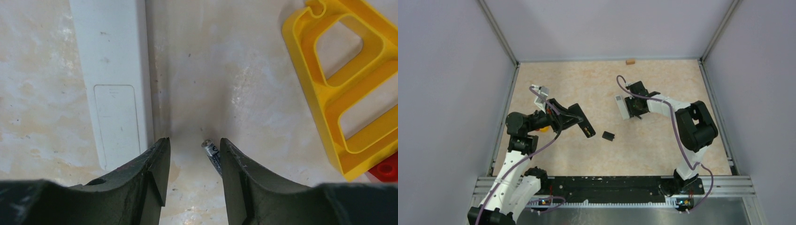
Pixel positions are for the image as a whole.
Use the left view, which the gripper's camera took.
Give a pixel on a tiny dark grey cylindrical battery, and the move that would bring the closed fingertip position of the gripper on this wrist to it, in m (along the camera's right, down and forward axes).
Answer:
[210,150], offset (0.013, 0.008, 0.007)

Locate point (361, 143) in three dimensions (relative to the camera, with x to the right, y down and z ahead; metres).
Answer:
(0.120, 0.022, 0.148)

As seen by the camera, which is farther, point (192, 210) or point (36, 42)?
point (192, 210)

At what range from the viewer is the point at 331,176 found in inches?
6.73

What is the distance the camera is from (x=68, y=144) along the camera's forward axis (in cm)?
15.6

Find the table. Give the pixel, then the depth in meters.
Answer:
(263, 56), 0.135 meters

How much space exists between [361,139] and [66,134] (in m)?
0.22

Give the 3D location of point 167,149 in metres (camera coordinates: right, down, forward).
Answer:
(-0.022, 0.024, 0.139)

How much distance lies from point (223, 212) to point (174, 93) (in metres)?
0.12

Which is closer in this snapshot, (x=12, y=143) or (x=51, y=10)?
(x=51, y=10)

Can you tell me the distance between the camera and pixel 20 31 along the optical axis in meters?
0.13

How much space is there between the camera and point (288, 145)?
0.523 feet

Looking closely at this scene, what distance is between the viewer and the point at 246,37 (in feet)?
0.43

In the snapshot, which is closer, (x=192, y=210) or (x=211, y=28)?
(x=211, y=28)

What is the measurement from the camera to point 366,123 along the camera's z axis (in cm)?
15.2

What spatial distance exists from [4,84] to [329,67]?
223 millimetres

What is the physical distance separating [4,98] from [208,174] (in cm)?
16.0

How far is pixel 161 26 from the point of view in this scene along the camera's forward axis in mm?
127

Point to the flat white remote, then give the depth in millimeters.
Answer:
(113, 70), 115 millimeters

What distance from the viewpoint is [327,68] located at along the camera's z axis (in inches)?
5.38
